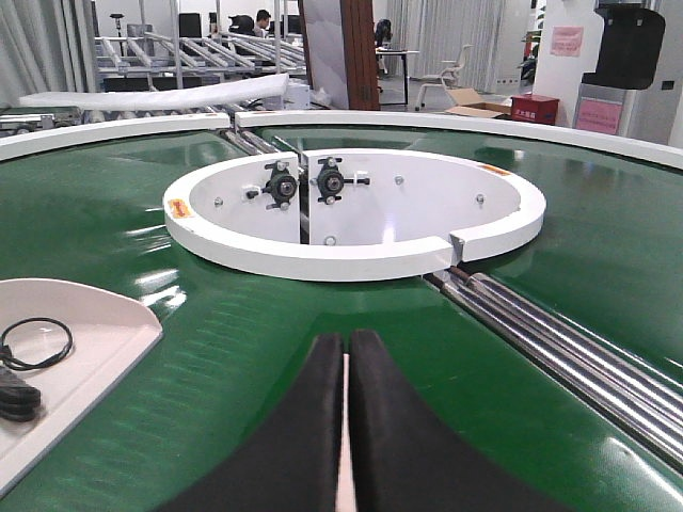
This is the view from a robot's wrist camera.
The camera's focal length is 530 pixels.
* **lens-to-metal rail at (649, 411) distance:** 460 mm
